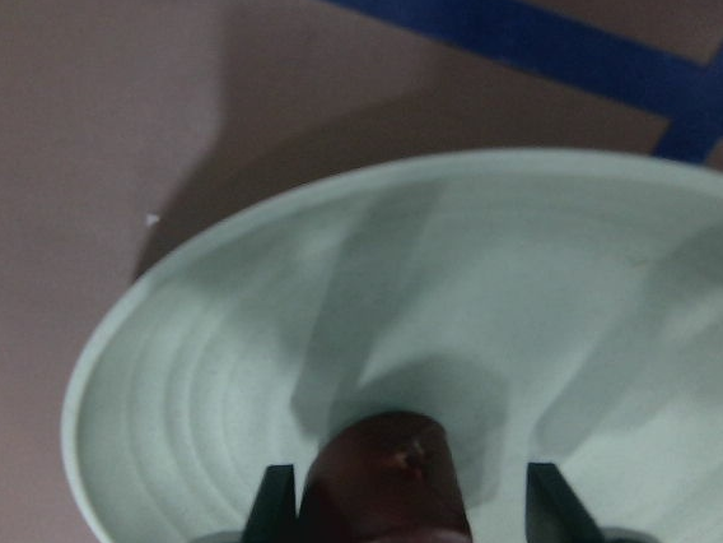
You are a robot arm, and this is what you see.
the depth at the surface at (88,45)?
10.5 centimeters
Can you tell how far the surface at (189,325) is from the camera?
13.2 centimeters
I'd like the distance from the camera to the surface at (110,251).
13.1 centimeters
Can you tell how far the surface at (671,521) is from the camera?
17.1 centimeters
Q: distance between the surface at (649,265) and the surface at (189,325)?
9.9 centimeters
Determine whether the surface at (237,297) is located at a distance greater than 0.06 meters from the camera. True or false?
true
